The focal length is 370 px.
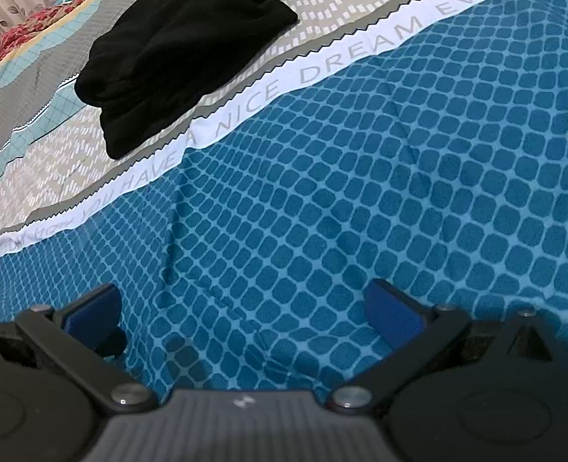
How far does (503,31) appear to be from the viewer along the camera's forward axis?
15.1cm

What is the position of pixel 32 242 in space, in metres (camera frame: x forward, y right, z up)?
(0.363, -0.294, -0.020)

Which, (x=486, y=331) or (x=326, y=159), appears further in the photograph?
(x=326, y=159)

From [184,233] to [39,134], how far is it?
626 mm

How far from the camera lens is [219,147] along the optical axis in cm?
24.5

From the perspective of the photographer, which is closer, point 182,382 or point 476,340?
point 476,340

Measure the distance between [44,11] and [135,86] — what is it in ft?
3.796

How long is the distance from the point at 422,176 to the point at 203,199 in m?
0.131

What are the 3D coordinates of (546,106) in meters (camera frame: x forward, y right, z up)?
(0.124, 0.115, 0.049)

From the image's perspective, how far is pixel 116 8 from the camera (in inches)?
23.38

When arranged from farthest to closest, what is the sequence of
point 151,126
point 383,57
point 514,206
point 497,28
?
point 151,126 → point 383,57 → point 497,28 → point 514,206

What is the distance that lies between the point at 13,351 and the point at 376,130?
0.564 feet

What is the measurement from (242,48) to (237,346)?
0.825 feet

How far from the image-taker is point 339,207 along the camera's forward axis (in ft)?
0.550

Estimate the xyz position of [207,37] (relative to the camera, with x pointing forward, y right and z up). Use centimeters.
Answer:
(28.2, -6.4, 16.6)

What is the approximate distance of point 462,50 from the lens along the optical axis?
0.163 m

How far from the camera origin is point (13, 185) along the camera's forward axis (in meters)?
0.570

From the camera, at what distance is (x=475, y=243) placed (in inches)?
4.89

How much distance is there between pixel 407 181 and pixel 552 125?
0.071m

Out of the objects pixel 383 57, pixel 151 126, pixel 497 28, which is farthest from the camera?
pixel 151 126

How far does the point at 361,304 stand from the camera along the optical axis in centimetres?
14.4

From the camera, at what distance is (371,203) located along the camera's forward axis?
15.9 centimetres

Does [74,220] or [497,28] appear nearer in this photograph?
[497,28]
